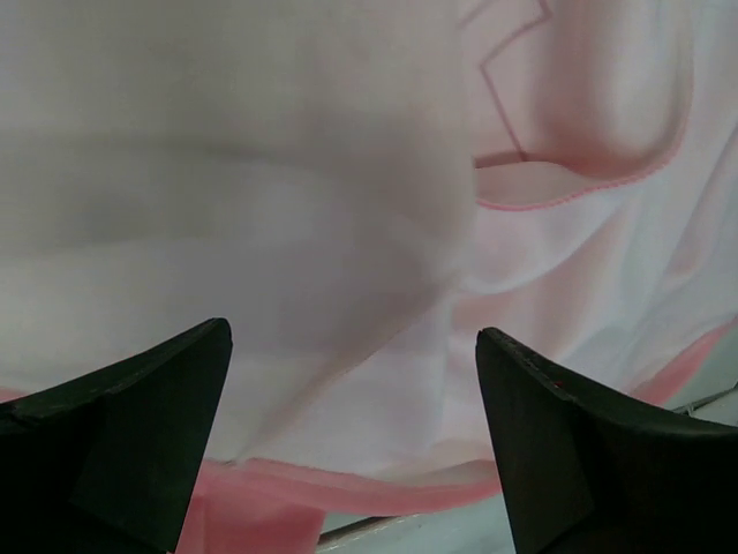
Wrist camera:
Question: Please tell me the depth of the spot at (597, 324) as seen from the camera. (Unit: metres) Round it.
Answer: Roughly 0.28 m.

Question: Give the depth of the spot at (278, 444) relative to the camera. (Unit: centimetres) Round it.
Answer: Roughly 25 cm.

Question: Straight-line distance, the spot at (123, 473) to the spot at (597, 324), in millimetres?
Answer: Roughly 267 mm.

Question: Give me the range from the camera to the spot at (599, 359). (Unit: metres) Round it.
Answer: Roughly 0.32 m.

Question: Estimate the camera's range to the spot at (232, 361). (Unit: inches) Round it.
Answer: Roughly 8 in.

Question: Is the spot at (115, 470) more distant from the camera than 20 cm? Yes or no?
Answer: No.

